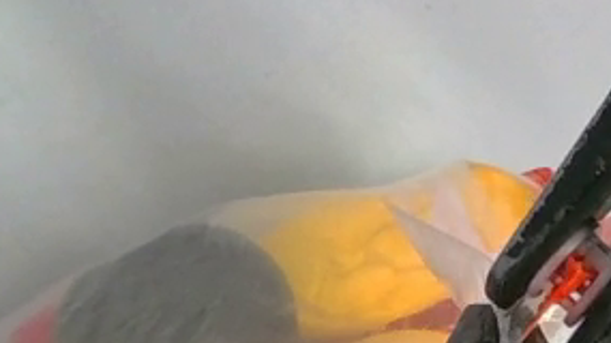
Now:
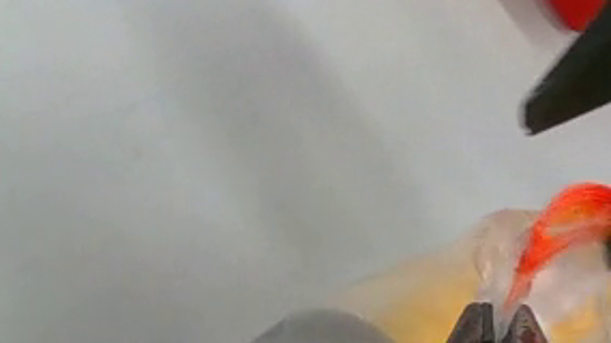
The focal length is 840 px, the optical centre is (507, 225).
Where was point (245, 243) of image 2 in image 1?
[249, 129]
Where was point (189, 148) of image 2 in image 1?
[179, 17]
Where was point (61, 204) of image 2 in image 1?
[29, 86]
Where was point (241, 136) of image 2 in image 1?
[240, 1]
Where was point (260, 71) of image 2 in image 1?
out of view
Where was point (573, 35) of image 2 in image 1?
out of view
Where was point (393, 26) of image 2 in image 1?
out of view
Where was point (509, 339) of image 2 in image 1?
on the gripper
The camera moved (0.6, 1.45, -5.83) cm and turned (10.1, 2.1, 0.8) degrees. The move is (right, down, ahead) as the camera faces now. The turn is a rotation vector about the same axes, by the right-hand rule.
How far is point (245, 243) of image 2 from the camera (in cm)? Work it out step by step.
In image 1: (249, 129)
Lens distortion: small
Without the rotation = (249, 129) rotated by (-10.1, -2.1, -0.8) degrees = (216, 281)
Shift in y = 281 − 243 = 38 px
Pixels from centre = 281 − 225 = 56 px
Depth = (focal length × move down − pixels from centre × move ahead) / shift = (840 × 1.45 − 56 × (-5.83)) / 38 = (1218 − (-326.48)) / 38 = 1544.48 / 38 = 40.6 cm
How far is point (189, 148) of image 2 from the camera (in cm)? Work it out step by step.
In image 1: (179, 17)
Lens distortion: small
Without the rotation = (179, 17) rotated by (-10.1, -2.1, -0.8) degrees = (151, 172)
Shift in x = 151 − 189 = -38 px
Pixels from centre = 151 − 507 = -356 px
Depth = (focal length × move right − pixels from centre × move ahead) / shift = (840 × 0.6 − (-356) × (-5.83)) / (-38) = (504 − 2075.48) / (-38) = -1571.48 / (-38) = 41.4 cm
